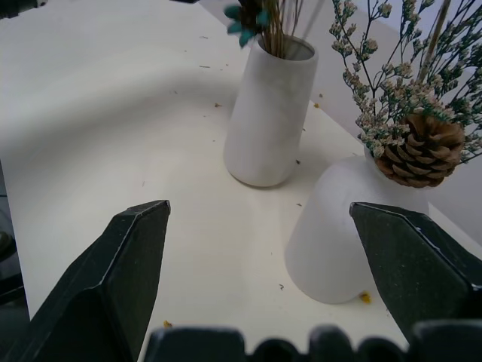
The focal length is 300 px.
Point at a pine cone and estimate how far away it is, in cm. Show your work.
Pixel: (419, 149)
Edges: (399, 183), (446, 122)
Size in the image = √((446 − 399)² + (183 − 122)²) = 77 px
True size ≈ 3.6 cm
Depth = focal length × true size ÷ size in the image = 300 × 3.6 ÷ 77 = 14.0 cm
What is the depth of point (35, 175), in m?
0.294
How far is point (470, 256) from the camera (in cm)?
6.3
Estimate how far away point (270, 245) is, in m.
0.287
